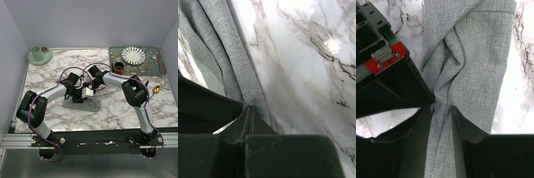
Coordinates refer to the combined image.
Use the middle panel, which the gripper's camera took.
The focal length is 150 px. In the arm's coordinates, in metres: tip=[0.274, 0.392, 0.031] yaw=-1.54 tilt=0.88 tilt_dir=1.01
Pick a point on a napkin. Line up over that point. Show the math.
Napkin: pixel (212, 48)
Going straight down, the gripper lands at: (251, 108)
Gap right in the picture ≈ -0.056 m
Gap up in the picture ≈ 0.056 m
Picture right, in the arm's axes = (cos(yaw), sin(yaw)) = (cos(-1.54), sin(-1.54)) = (0.031, -1.000)
Picture up, in the arm's axes = (-sin(yaw), cos(yaw)) = (1.000, 0.031)
Move = gap right · picture right + gap up · picture up = -0.056 · (0.031, -1.000) + 0.056 · (1.000, 0.031) = (0.054, 0.058) m
Goal = tip + move = (0.274, 0.392) + (0.054, 0.058) = (0.328, 0.450) m
Length of the move = √(0.054² + 0.058²) = 0.079 m
Lined up to begin with (within 0.02 m)? 0.079 ≥ 0.02, so no
